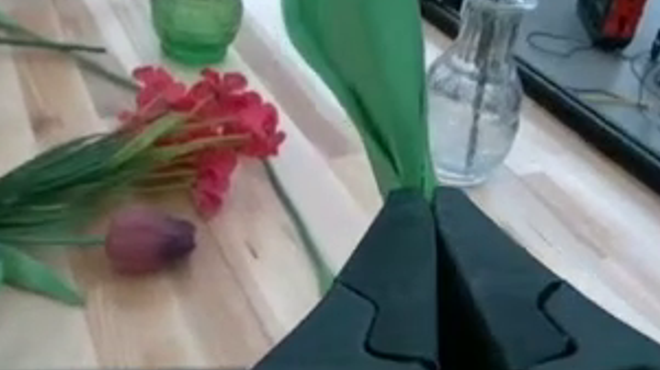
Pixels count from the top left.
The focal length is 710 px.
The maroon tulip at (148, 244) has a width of 4.4 centimeters.
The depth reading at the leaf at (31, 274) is 35.3 centimeters.
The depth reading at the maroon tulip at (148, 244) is 36.3 centimeters.
